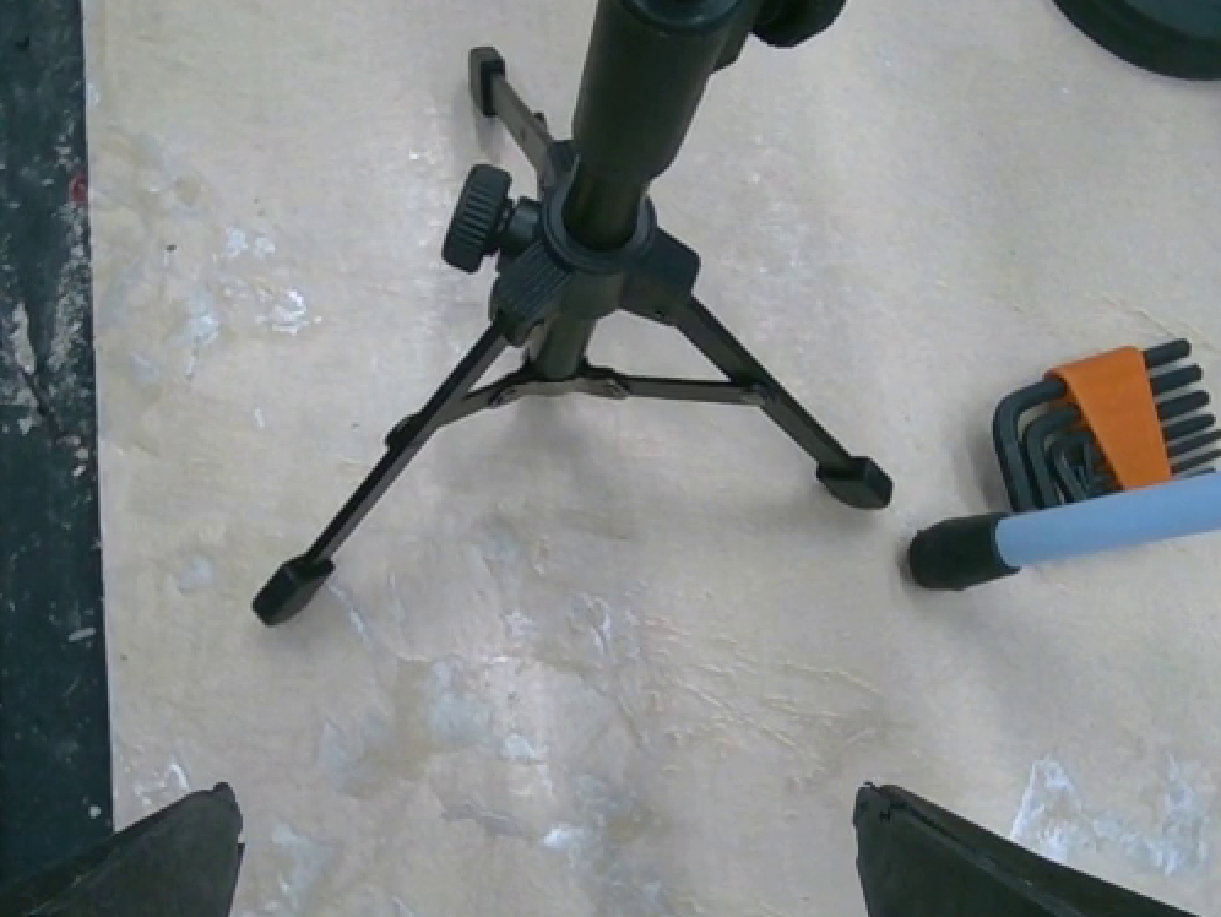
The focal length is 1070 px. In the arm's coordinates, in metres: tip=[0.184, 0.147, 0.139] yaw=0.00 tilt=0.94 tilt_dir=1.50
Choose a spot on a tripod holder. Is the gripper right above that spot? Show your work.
Tripod holder: at (592, 263)
Going straight down, the gripper lands at: (494, 791)
Offset right in the picture ≈ 0.013 m
Offset up in the picture ≈ 0.099 m
Picture right, in the arm's axes = (cos(yaw), sin(yaw)) = (cos(0.00), sin(0.00)) = (1.000, 0.000)
Picture up, in the arm's axes = (-sin(yaw), cos(yaw)) = (0.000, 1.000)
Move = offset right * picture right + offset up * picture up = 0.013 * (1.000, 0.000) + 0.099 * (0.000, 1.000) = (0.013, 0.099) m
New position = tip + move = (0.184, 0.147) + (0.013, 0.099) = (0.197, 0.246) m
Distance to move = sqrt(0.013^2 + 0.099^2) = 0.100 m
Lined up (within 0.02 m)? 0.100 >= 0.02, so no
